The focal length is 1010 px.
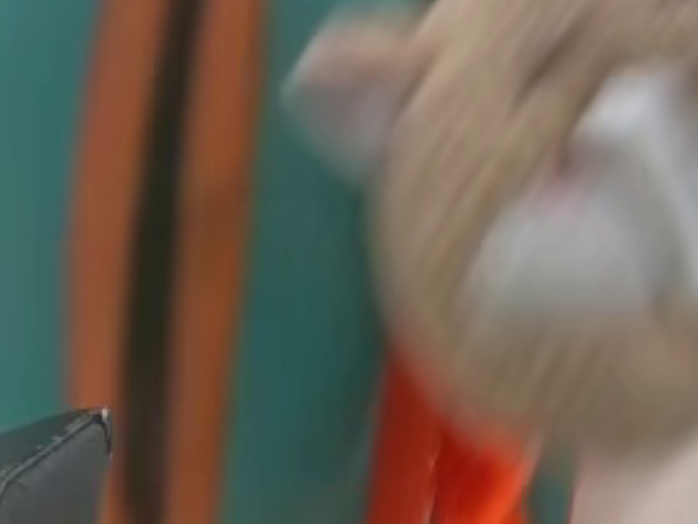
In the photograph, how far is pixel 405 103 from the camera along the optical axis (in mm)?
119

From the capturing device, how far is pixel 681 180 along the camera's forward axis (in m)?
0.110

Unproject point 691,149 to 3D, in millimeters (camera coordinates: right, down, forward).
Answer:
(37, -12, 111)

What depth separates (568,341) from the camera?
0.358 ft

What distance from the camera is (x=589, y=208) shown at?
4.36 inches

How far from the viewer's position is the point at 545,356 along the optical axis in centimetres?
11.0

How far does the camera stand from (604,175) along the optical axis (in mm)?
111

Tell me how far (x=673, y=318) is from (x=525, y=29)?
0.116ft

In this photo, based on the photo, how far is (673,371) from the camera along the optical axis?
0.110 meters

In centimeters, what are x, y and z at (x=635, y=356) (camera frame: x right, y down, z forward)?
(3.1, 1.0, 10.9)

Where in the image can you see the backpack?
[52,136]

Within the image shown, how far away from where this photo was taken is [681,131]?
0.363ft
